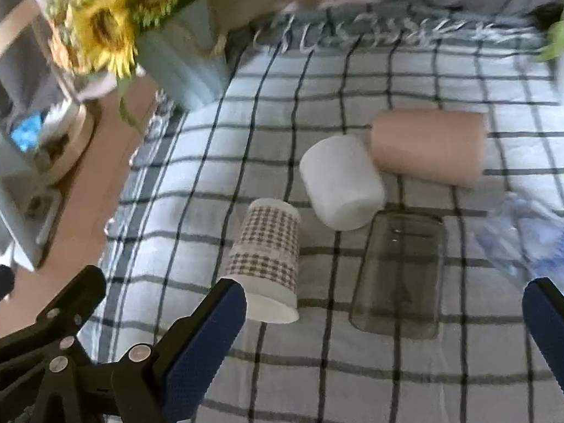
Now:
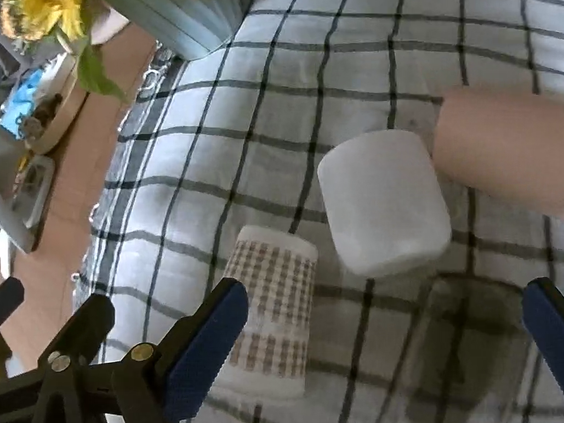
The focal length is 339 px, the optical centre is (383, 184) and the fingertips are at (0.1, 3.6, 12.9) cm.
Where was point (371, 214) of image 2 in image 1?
[334, 181]
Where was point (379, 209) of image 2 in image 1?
[339, 177]
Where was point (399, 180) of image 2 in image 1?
[349, 161]
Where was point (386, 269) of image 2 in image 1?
[347, 221]
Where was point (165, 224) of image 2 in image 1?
[180, 223]
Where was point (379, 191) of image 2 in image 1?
[338, 168]
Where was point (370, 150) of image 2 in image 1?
[329, 146]
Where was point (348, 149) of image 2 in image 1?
[316, 147]
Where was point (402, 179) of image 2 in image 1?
[351, 160]
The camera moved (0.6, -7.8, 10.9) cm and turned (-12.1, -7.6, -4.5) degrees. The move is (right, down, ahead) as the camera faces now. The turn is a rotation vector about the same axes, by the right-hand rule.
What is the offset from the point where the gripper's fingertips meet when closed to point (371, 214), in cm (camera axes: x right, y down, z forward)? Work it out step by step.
In image 1: (334, 181)
Lens distortion: small
Without the rotation = (334, 181) rotated by (12.1, 7.6, 4.5) degrees = (382, 106)
Parallax in y = 106 - 214 = -108 px
Pixels from centre = 106 - 184 = -78 px
Depth = (focal length * move down - pixels from centre * move ahead) / parallax = (339 * (-7.8) - (-78) * 10.9) / (-108) = (-2644.2 - (-850.2)) / (-108) = -1794 / (-108) = 16.6 cm
Right of the camera = (x - centre x) * depth / focal length = (371 - 383) * 16.6 / 339 = -0.6 cm
Down from the camera = (y - centre y) * depth / focal length = (214 - 184) * 16.6 / 339 = 1.5 cm
From the fingertips = (right, down, depth) - fingertips = (-0.6, 1.5, 16.6) - (0.1, 3.6, 12.9) = (-0.7, -2.1, 3.7) cm
Is that point where the fingertips would close? no
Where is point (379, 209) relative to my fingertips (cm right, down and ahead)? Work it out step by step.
In image 1: (339, 177)
Lens distortion: small
Without the rotation = (339, 177) rotated by (12.1, 7.6, 4.5) degrees = (387, 103)
Parallax in y = 103 - 209 = -106 px
Pixels from centre = 103 - 184 = -81 px
Depth = (focal length * move down - pixels from centre * move ahead) / parallax = (339 * (-7.8) - (-81) * 10.9) / (-106) = (-2644.2 - (-882.9)) / (-106) = -1761.3 / (-106) = 16.6 cm
Right of the camera = (x - centre x) * depth / focal length = (379 - 383) * 16.6 / 339 = -0.2 cm
Down from the camera = (y - centre y) * depth / focal length = (209 - 184) * 16.6 / 339 = 1.2 cm
From the fingertips = (right, down, depth) - fingertips = (-0.2, 1.2, 16.6) - (0.1, 3.6, 12.9) = (-0.3, -2.4, 3.7) cm
Is that point where the fingertips would close? no
